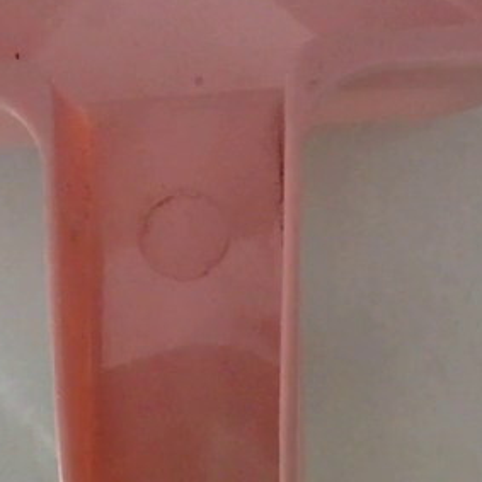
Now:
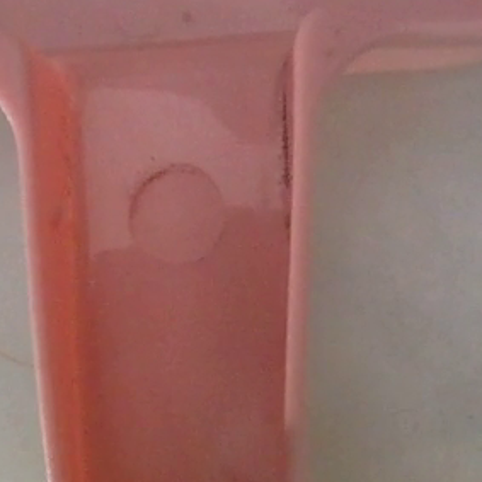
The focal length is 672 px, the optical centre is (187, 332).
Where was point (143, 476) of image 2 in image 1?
moved
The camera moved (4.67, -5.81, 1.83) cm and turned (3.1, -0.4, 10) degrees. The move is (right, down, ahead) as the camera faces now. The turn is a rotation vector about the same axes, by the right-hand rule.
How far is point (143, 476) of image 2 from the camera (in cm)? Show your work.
Same point in image 1: it moved, so can't triangulate
Depth by eye ≈ 7.5 cm
